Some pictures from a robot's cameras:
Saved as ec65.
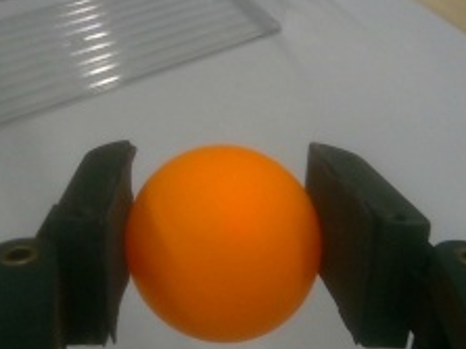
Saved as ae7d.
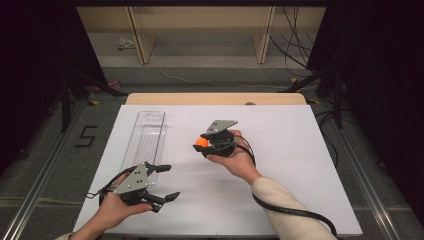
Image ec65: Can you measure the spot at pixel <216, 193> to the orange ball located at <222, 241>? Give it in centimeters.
0.8 centimeters
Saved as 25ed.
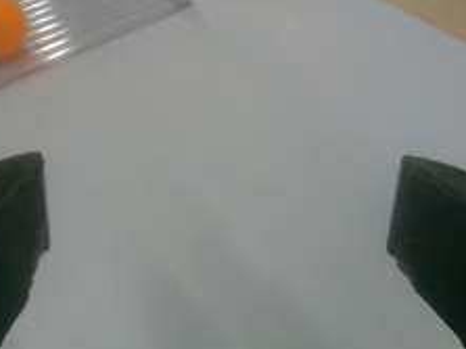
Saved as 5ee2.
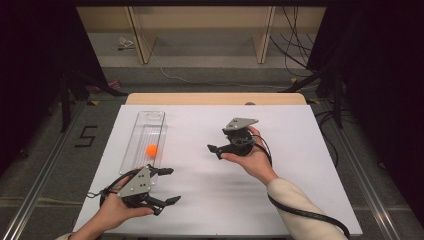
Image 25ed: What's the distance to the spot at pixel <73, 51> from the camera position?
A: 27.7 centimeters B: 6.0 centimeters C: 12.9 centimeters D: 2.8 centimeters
A
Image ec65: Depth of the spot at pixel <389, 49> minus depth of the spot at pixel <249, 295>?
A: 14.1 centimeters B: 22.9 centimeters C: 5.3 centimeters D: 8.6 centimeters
B
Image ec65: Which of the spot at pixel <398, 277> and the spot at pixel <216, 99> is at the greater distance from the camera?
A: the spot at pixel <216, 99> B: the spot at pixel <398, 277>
A
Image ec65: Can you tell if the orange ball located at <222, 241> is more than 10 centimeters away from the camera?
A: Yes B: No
B
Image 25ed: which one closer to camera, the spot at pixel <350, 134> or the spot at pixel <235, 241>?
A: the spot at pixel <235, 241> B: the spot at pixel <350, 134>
A
